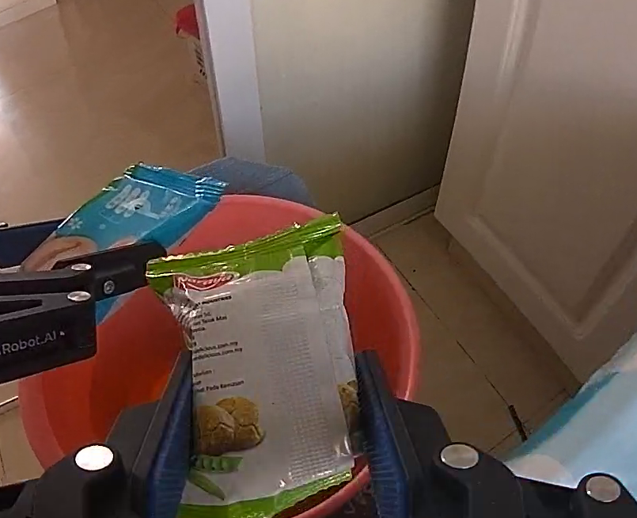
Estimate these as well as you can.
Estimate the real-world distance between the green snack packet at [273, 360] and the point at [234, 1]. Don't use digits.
forty-four centimetres
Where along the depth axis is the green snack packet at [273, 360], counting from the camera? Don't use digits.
eleven centimetres
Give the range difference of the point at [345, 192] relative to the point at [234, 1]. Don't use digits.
thirty-nine centimetres
